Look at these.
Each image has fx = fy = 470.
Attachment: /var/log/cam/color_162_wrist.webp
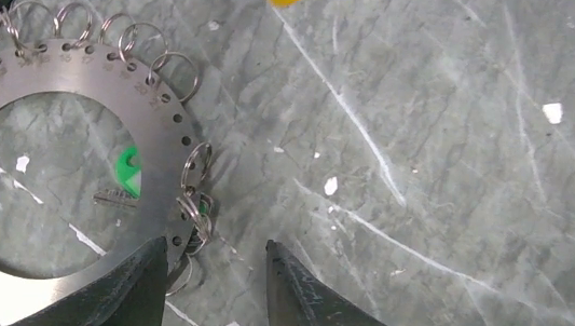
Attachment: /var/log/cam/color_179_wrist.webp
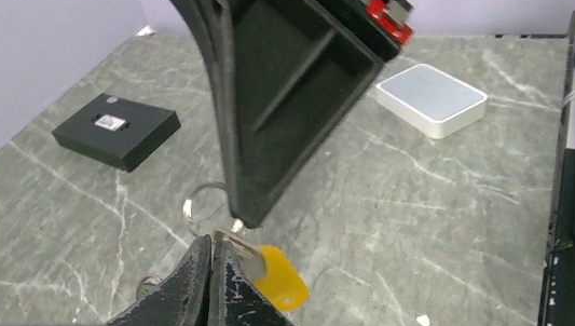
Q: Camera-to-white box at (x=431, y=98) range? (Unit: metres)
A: about 0.53 metres
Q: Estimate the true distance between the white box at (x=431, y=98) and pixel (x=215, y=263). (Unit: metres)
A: about 0.46 metres
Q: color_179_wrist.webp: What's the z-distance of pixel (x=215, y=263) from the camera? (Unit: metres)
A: about 0.12 metres
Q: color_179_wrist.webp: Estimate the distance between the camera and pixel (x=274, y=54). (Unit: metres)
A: about 0.19 metres
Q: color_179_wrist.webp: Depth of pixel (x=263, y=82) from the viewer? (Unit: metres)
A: about 0.19 metres
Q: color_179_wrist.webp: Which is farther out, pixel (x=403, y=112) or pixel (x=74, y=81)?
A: pixel (x=74, y=81)
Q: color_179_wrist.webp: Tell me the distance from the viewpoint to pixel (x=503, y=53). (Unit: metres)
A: about 0.61 metres
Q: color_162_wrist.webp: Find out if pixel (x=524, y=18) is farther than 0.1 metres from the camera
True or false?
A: true
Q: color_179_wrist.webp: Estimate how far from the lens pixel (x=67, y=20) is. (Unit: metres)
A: about 0.75 metres
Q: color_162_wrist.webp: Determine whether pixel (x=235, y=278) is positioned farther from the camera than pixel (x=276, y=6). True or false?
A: false
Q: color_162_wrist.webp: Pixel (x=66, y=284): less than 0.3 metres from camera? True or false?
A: true
